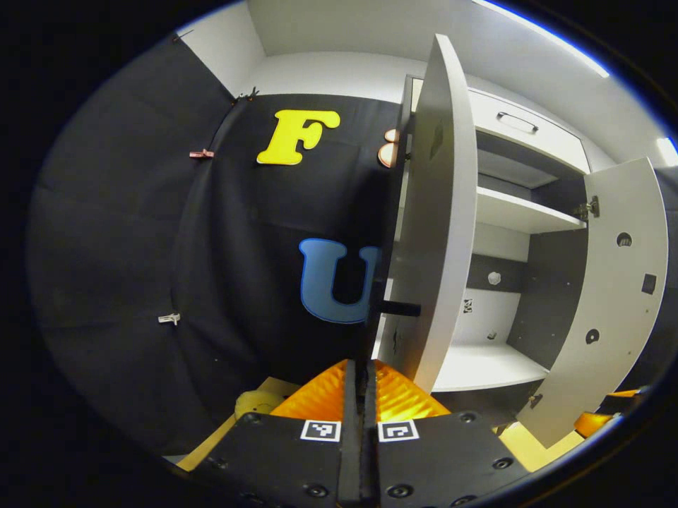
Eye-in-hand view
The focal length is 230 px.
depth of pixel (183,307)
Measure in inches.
Its depth is about 27.9in.
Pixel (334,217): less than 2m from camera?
Yes
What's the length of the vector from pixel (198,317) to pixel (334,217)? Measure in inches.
About 27.3in.
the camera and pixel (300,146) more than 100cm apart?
No
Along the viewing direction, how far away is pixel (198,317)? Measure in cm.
Maybe 74.1cm.
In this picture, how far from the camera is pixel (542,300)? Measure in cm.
Pixel (542,300) sits about 45.1cm away.
